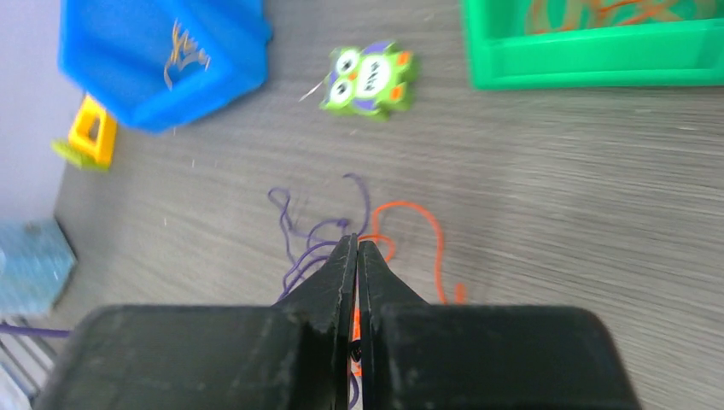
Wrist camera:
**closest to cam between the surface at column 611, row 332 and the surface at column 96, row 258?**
the surface at column 611, row 332

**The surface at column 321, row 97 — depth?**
0.313 meters

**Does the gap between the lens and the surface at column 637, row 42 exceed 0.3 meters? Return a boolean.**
false

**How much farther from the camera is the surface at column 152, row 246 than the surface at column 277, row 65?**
0.061 meters

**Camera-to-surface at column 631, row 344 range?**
0.190 meters

